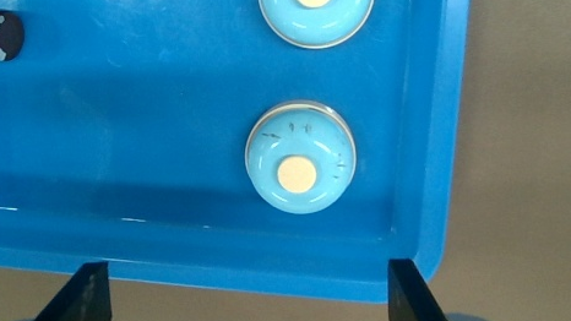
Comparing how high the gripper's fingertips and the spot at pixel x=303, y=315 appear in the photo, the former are higher.
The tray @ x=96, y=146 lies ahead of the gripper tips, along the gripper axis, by 14.2cm.
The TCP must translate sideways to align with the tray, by 10.5cm left.
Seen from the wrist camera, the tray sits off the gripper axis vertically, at 1.1cm up.
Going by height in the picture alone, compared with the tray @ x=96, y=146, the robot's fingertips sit lower.
